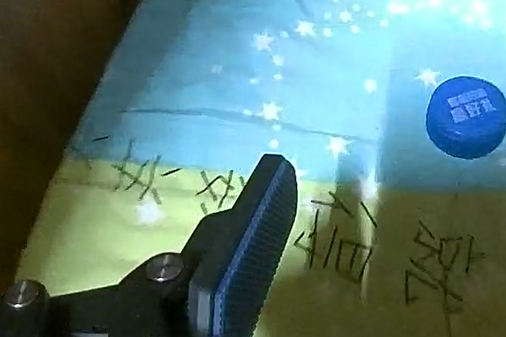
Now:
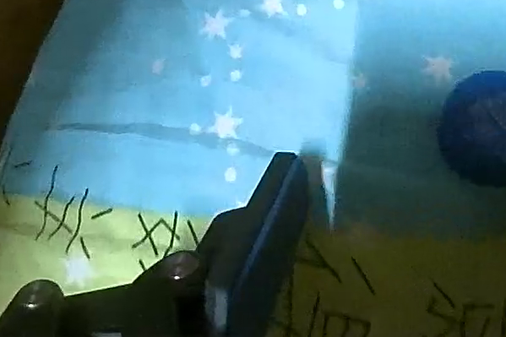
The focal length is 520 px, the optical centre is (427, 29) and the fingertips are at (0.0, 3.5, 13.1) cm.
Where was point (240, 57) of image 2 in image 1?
[281, 65]
